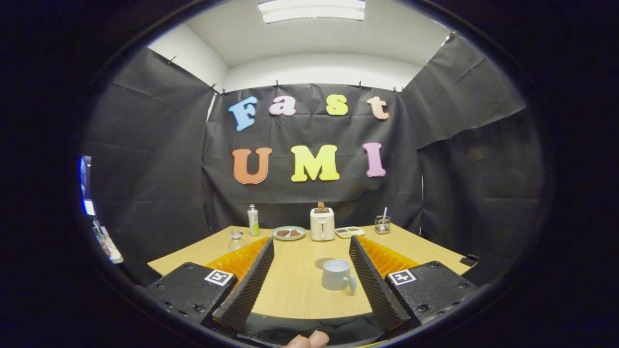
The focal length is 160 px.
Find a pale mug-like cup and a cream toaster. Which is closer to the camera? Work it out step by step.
Pale mug-like cup: at (338, 279), depth ≈ 31.4 cm
Cream toaster: at (321, 219), depth ≈ 75.3 cm
Compare the depths: 31.4 < 75.3
Closer to the camera: pale mug-like cup
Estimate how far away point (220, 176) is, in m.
1.010
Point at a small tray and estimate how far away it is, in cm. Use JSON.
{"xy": [349, 231], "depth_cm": 84.7}
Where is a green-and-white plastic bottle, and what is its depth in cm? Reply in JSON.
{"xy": [252, 213], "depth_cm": 80.7}
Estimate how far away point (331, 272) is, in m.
0.322
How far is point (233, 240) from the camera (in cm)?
34.1
